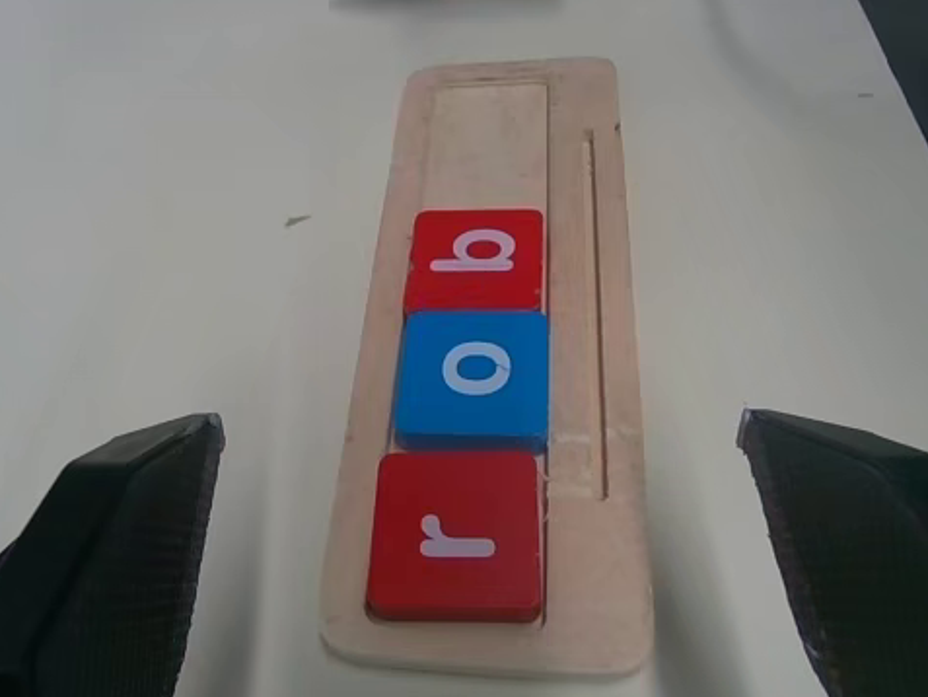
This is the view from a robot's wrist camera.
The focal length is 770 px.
When sorting by increasing size, is it an error if the wooden tray at x=524, y=133 comes earlier than the blue tile at x=471, y=384? Yes.
Would someone be mistaken to describe the blue tile at x=471, y=384 as smaller than the wooden tray at x=524, y=133? No.
